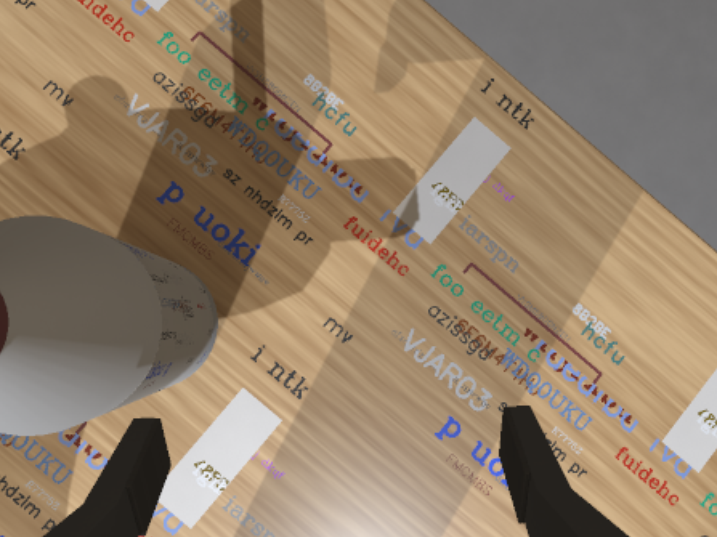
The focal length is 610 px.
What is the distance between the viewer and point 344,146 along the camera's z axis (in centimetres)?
34.1

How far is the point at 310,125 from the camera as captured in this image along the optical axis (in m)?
0.341

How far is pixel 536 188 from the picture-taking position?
0.346 metres

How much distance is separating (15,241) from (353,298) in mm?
186

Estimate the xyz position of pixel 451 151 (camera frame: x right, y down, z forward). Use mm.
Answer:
(52, -66, 345)

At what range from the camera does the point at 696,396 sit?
34.1 centimetres

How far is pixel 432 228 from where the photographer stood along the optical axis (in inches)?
13.39

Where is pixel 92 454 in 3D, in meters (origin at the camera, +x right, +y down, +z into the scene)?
(-0.138, 0.097, 0.319)

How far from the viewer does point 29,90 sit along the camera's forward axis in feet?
1.094

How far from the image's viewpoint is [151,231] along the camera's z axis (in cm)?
33.1

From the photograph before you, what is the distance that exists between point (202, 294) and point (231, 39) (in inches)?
5.70

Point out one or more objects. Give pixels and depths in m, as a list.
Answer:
- bottle [40, 326]: 0.161 m

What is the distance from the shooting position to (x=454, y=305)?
1.106 ft
